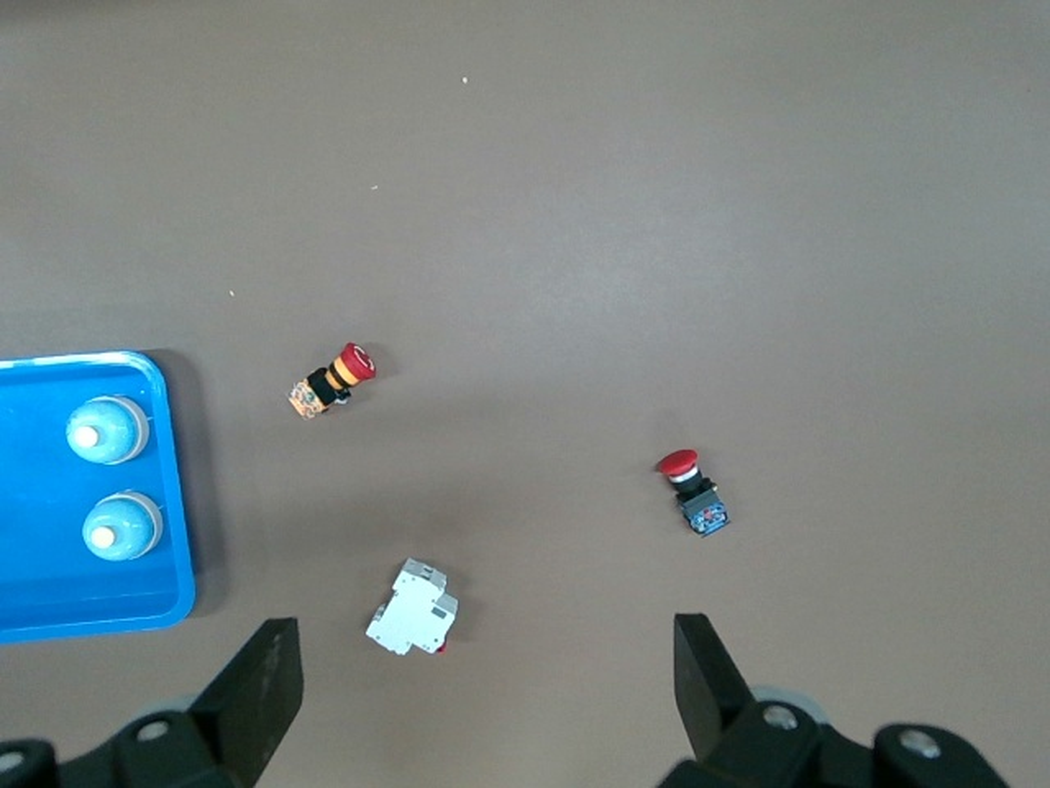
Operator: In this image, would the white blocky breaker be right or left of the light-blue bell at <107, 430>?
Robot: right
Operator: Does the white blocky breaker have a width smaller than 100 millimeters?
Robot: yes
Operator: From the viewpoint of the camera, is the tray at <59, 591> to the right or left of the white blocky breaker?
Robot: left
Operator: On the screen, to get to the tray at <59, 591>, which vertical direction does the light-blue bell need to take?
Robot: down
Operator: To get the white blocky breaker to the light-blue bell, which way does it have to go in the frame: down or up?
Robot: up
